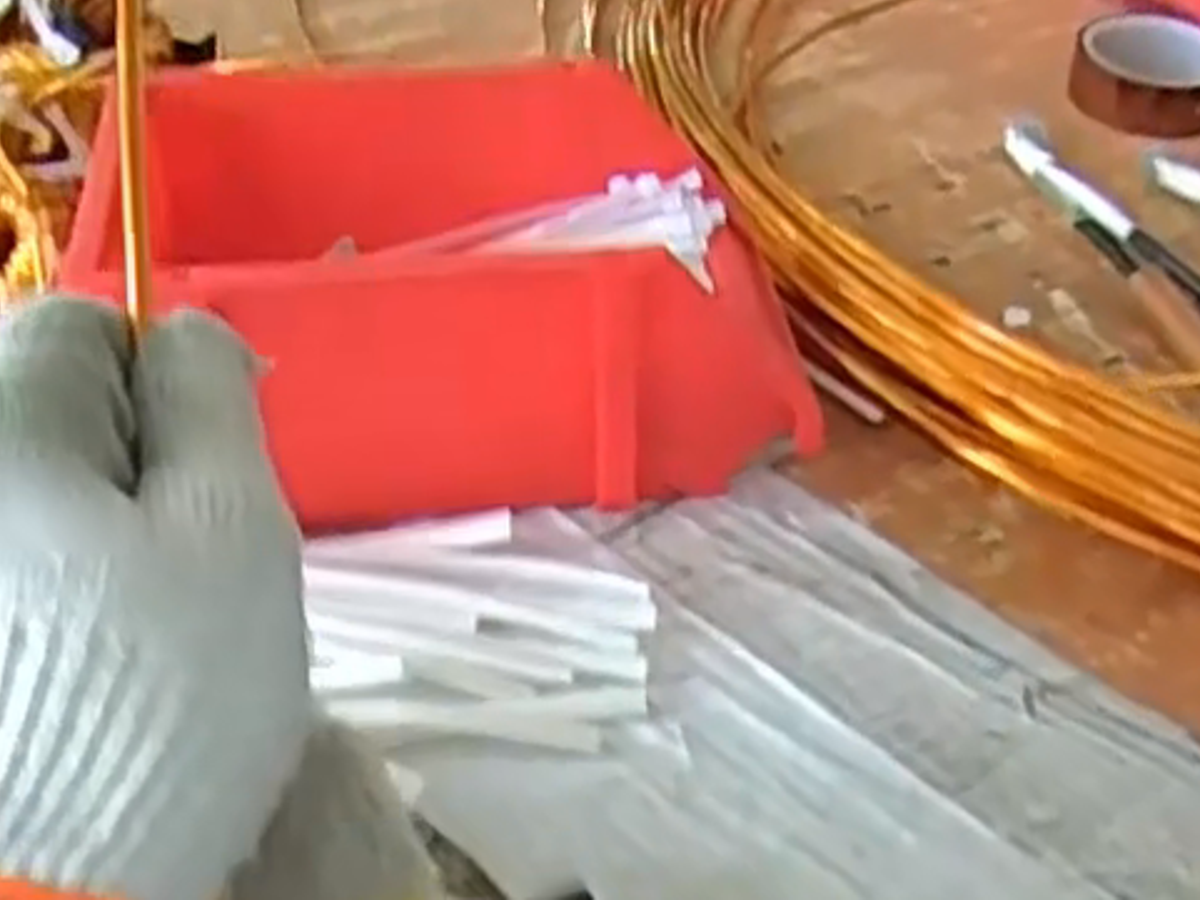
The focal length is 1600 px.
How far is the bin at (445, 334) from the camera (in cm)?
61.5
